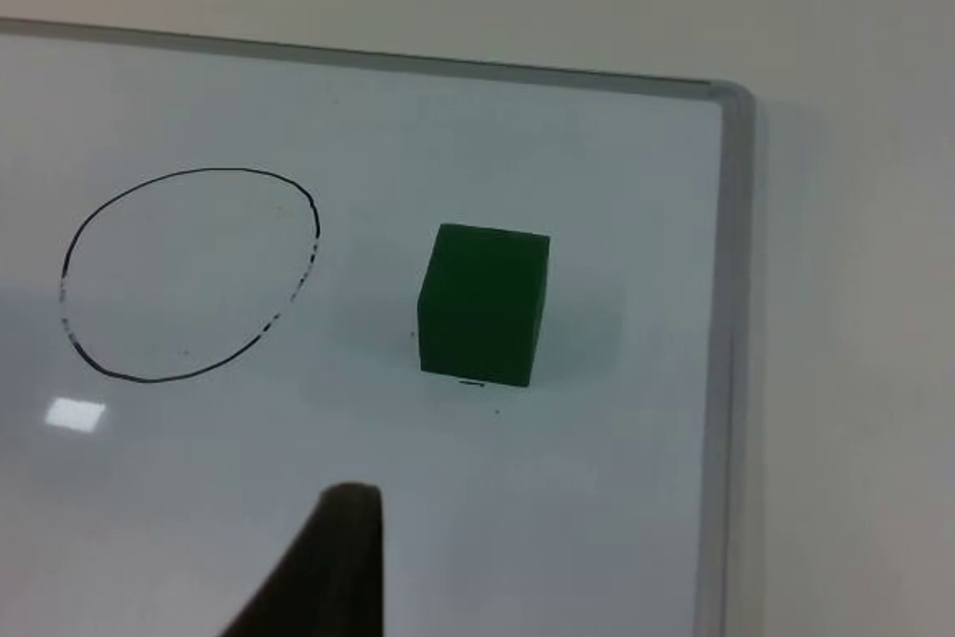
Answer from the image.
If this photo is mirrored horizontally, which side of the circle will the green cube at pixel 484,306 be on, left or right?
A. right
B. left
B.
Sliding the circle straight sideways in the image until it meets the green cube at pixel 484,306, which direction would it travel: left or right?
A. right
B. left
A.
